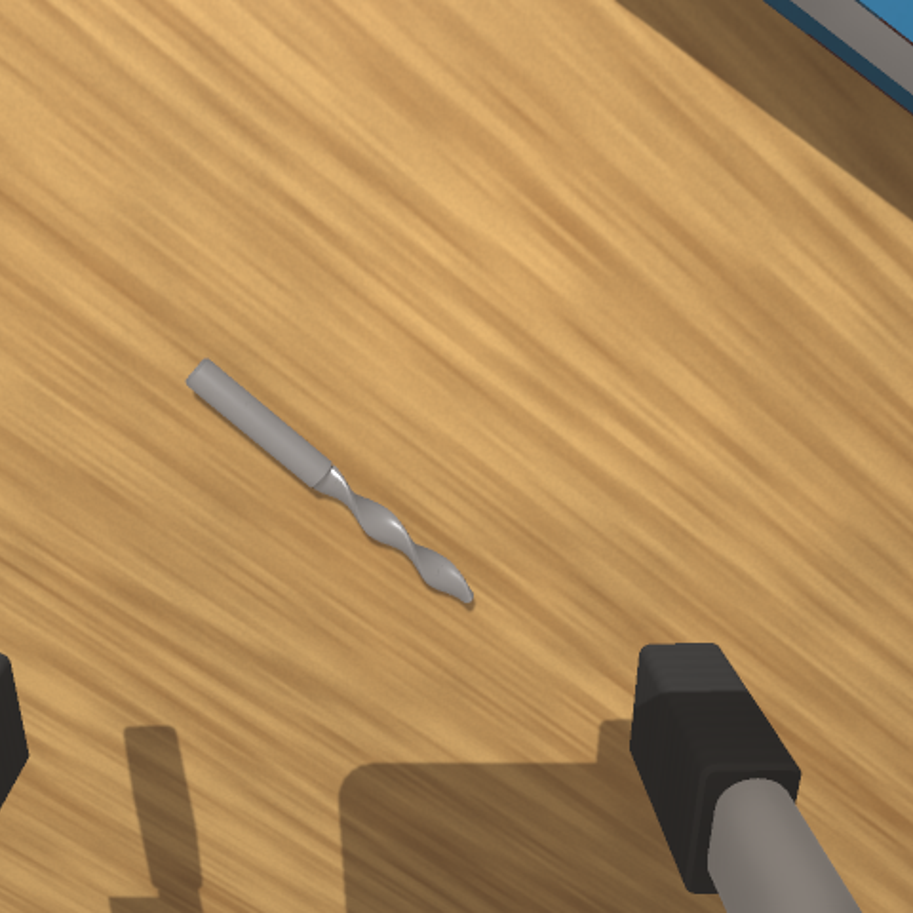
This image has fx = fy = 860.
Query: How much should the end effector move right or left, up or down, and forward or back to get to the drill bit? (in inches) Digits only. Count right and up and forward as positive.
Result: [-0.1, +0.5, +2.0]
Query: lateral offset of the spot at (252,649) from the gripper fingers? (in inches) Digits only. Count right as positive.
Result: -0.7
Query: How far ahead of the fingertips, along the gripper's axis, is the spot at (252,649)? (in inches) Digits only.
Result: 2.2
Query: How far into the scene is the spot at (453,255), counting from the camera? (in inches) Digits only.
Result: 5.9
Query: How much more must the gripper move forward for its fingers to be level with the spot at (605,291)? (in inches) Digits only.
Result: 2.2
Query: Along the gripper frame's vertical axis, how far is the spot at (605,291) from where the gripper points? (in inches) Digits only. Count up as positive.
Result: +1.8
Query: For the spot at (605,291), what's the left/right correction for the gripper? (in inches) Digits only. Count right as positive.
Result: +1.9
